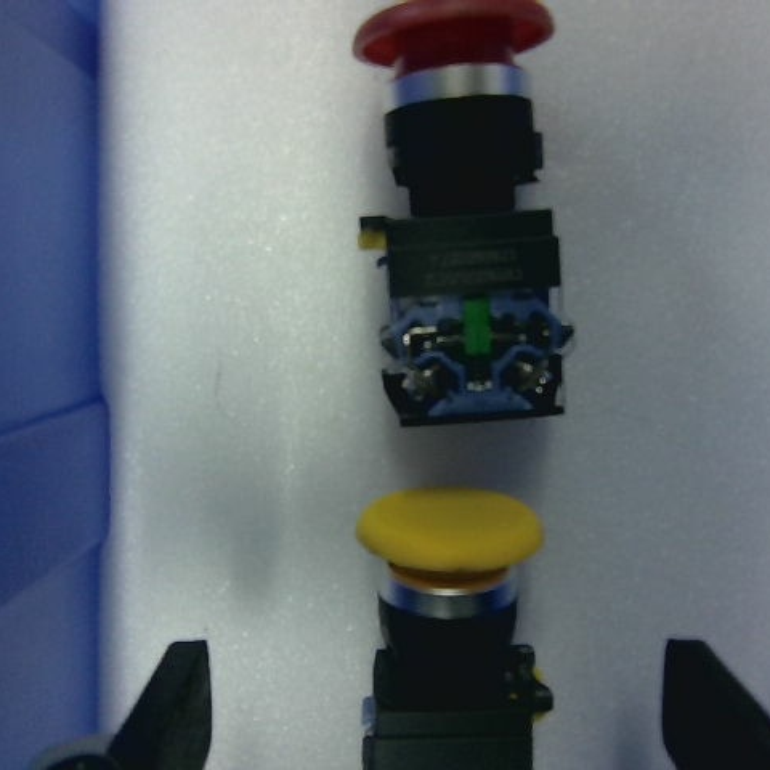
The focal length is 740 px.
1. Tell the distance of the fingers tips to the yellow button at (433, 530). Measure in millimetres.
Roughly 30 mm
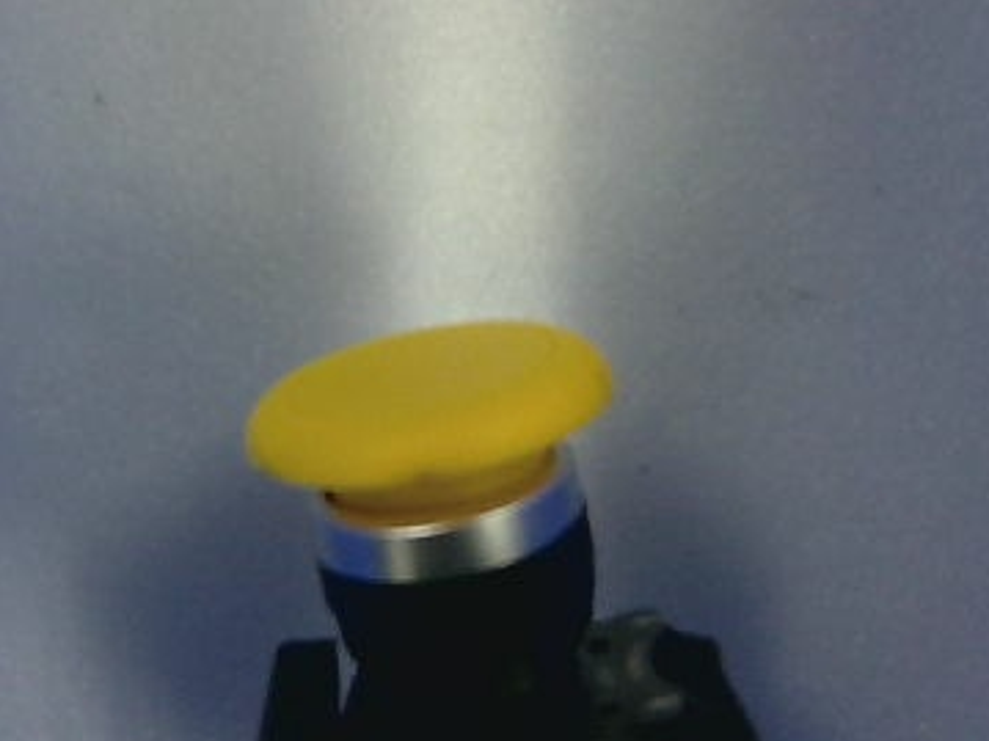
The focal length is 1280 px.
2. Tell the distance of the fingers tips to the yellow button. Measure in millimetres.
Roughly 45 mm
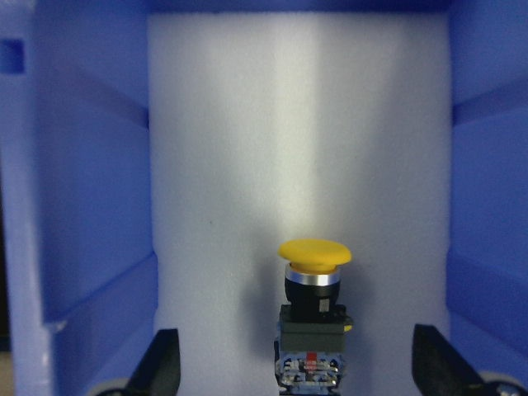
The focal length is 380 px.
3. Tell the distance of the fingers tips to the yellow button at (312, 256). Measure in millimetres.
Roughly 51 mm
